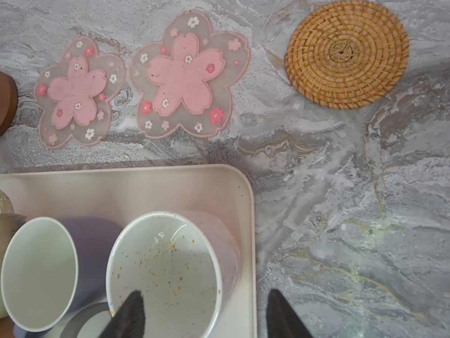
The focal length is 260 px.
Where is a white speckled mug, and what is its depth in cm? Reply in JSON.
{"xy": [174, 258], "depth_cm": 26.7}
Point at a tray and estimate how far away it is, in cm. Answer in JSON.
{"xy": [110, 194], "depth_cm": 31.3}
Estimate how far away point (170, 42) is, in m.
0.324
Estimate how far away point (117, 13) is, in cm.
36.3
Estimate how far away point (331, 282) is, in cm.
23.0
